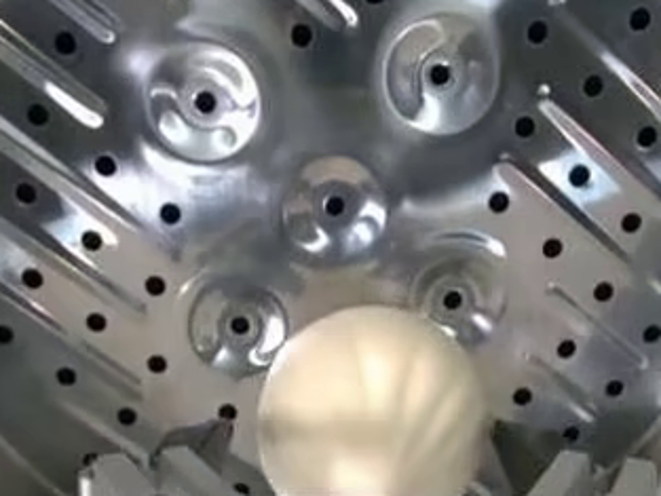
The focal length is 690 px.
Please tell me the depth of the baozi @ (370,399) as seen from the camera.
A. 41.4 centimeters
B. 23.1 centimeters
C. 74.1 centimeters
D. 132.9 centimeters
B

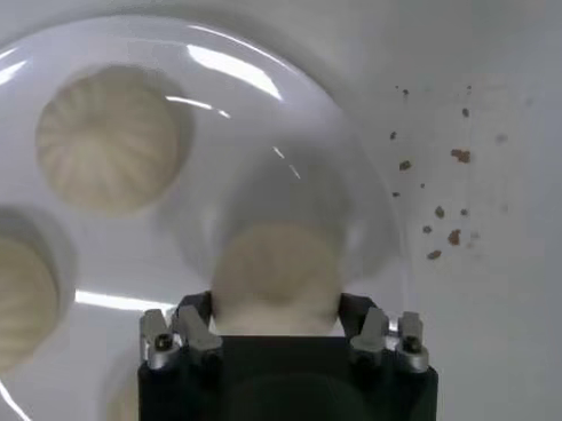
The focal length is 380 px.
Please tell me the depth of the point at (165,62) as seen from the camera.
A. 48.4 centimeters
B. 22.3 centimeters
B

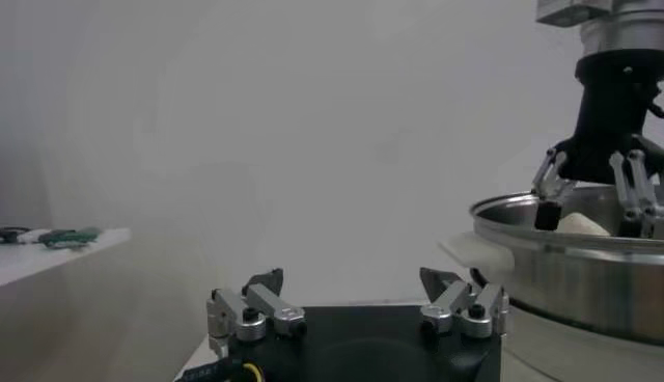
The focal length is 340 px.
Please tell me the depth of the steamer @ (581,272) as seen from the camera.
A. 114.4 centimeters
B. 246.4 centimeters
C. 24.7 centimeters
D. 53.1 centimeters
C

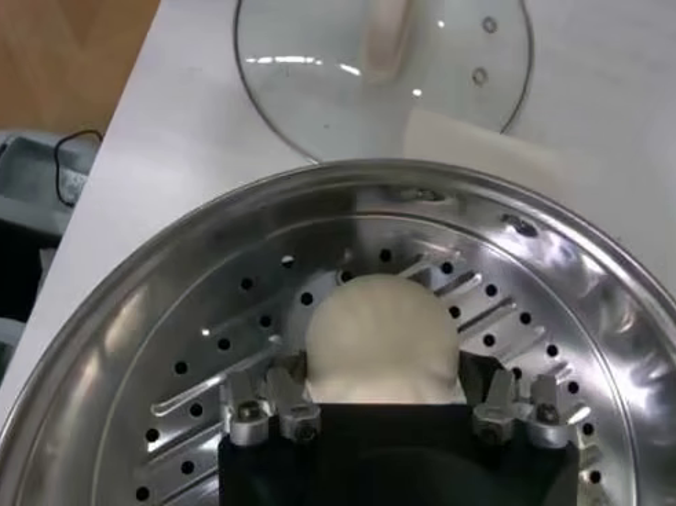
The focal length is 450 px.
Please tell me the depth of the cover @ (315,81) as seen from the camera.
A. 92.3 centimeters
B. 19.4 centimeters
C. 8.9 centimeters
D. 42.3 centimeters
D

